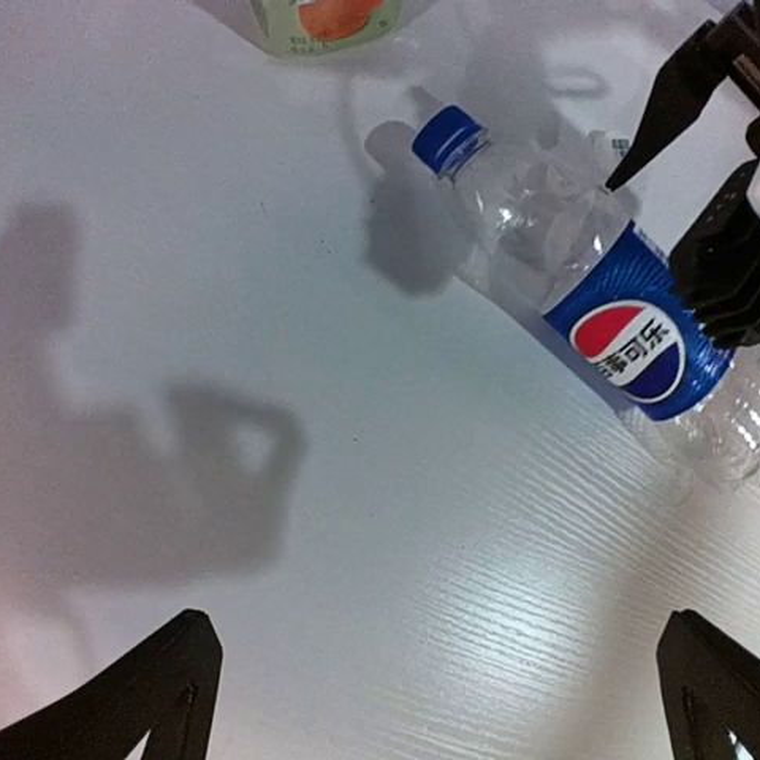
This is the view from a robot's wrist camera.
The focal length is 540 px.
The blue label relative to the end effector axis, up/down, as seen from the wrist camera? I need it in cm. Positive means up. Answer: 1.7
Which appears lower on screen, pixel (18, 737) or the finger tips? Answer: pixel (18, 737)
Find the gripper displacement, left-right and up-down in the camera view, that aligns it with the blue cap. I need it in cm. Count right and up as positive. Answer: (0.6, 9.2)
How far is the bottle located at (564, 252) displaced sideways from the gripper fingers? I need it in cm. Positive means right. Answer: 5.2
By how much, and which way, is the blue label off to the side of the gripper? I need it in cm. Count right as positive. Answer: 7.6
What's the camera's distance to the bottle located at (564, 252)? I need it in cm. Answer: 21.5
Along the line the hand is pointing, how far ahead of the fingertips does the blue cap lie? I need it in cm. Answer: 18.1
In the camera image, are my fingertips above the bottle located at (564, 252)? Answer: no
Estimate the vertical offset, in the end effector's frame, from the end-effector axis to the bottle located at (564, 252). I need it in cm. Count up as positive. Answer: 4.1
